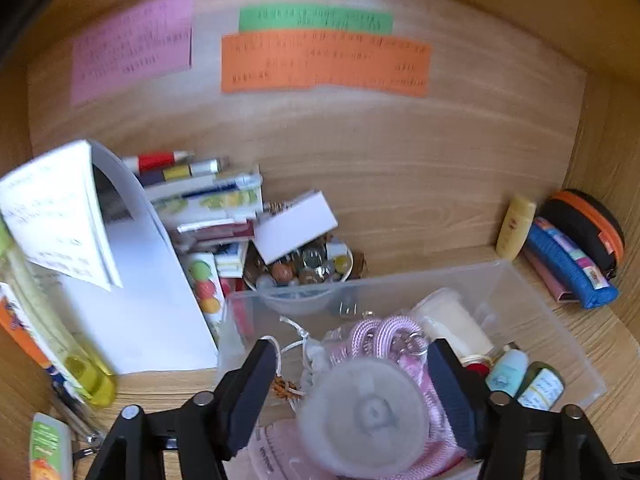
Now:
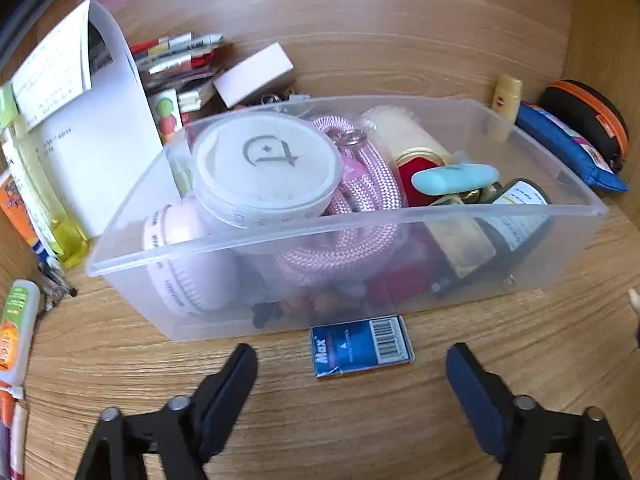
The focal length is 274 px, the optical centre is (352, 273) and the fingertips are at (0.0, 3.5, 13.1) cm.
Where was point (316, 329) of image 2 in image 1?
out of view
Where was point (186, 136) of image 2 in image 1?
[232, 313]
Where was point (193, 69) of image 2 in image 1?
[233, 234]
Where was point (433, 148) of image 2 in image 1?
[483, 348]
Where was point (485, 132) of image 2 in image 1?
[512, 296]
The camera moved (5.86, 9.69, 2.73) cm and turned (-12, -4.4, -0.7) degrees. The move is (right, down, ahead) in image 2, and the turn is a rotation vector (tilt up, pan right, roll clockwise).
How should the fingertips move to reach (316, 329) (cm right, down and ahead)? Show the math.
Match in image 1: out of view, so can't triangulate
Estimated depth ≈ 13.7 cm
Right of the camera = (x − centre x) × depth / focal length = (316 − 352) × 13.7 / 274 = -1.8 cm
Down from the camera = (y − centre y) × depth / focal length = (329 − 273) × 13.7 / 274 = 2.8 cm
Offset = (right, down, depth) − fingertips = (-1.8, 2.8, 13.7) − (0.0, 3.5, 13.1) = (-1.8, -0.7, 0.6) cm
Would the fingertips close on that exact spot? maybe
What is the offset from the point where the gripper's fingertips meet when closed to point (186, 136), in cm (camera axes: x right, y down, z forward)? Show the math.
Match in image 1: (232, 313)
Lens distortion: too large to triangulate
Estimated depth ≈ 17.0 cm
Right of the camera ≈ -13.3 cm
Down from the camera ≈ -11.0 cm
Offset = (right, down, depth) − fingertips = (-13.3, -11.0, 17.0) − (0.0, 3.5, 13.1) = (-13.3, -14.5, 3.9) cm
Would the fingertips close on that exact spot? no
